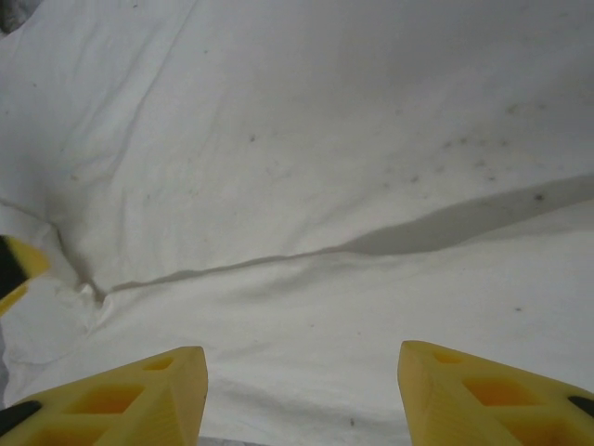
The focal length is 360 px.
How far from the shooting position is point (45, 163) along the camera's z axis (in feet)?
1.028

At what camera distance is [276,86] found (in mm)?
186

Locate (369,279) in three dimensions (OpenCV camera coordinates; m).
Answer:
(0.036, 0.028, 0.185)

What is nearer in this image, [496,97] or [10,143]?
[496,97]

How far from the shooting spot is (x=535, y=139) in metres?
0.137

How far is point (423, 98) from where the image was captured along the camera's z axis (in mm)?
153

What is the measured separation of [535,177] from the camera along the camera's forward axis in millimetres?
140

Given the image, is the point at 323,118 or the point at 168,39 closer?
the point at 323,118

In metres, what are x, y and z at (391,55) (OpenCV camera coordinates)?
(0.040, -0.073, 0.156)

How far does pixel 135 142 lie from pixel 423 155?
192 millimetres

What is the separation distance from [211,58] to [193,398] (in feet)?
0.591

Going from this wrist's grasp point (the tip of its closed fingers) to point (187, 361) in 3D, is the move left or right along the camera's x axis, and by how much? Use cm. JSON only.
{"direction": "left", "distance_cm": 2.6}

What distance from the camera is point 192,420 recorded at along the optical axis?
3.30 inches

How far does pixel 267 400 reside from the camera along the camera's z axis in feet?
0.792

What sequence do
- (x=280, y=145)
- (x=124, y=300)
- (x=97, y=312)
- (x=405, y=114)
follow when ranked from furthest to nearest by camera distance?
1. (x=97, y=312)
2. (x=124, y=300)
3. (x=280, y=145)
4. (x=405, y=114)

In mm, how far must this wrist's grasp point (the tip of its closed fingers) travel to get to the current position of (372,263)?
97

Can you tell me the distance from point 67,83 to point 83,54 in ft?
0.101

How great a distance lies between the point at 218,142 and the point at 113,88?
0.326 ft

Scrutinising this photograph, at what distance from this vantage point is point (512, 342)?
157 mm

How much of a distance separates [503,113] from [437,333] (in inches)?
4.00

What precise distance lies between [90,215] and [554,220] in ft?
1.026

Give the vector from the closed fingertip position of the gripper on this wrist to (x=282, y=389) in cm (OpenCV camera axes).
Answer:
(-1.1, 7.2, 13.9)

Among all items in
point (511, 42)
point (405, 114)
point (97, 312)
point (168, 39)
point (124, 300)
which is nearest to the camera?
point (511, 42)

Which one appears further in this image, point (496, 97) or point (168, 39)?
point (168, 39)

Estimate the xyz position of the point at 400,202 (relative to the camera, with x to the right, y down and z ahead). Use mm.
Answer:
(47, -10, 168)

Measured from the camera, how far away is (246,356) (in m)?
0.242

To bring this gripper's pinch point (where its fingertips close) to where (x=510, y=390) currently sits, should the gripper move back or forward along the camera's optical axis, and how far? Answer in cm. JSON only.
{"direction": "back", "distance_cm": 2.3}
